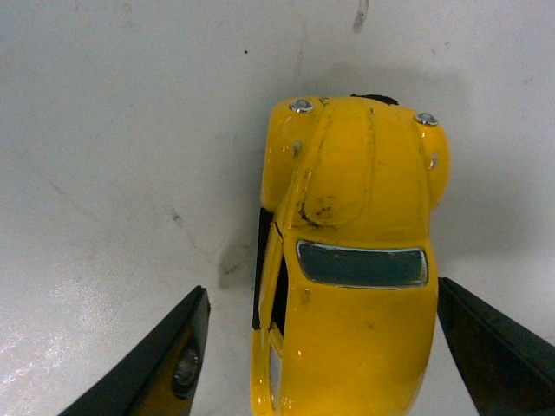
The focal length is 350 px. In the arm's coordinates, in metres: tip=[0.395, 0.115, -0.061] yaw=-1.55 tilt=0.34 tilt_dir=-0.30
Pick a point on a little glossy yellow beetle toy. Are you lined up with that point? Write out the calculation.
Little glossy yellow beetle toy: at (355, 175)
Where the gripper would land: (304, 289)
Offset right in the image ≈ 0.007 m
Offset up in the image ≈ 0.036 m
Image right, in the arm's axes = (cos(yaw), sin(yaw)) = (cos(-1.55), sin(-1.55)) = (0.021, -1.000)
Image up, in the arm's axes = (-sin(yaw), cos(yaw)) = (1.000, 0.021)
Move = offset right × image right + offset up × image up = 0.007 × (0.021, -1.000) + 0.036 × (1.000, 0.021) = (0.036, -0.006) m
New position = tip + move = (0.395, 0.115) + (0.036, -0.006) = (0.431, 0.109) m
Length of the move = √(0.036² + (-0.006)²) = 0.036 m
Lined up (within 0.02 m)? 0.036 ≥ 0.02, so no
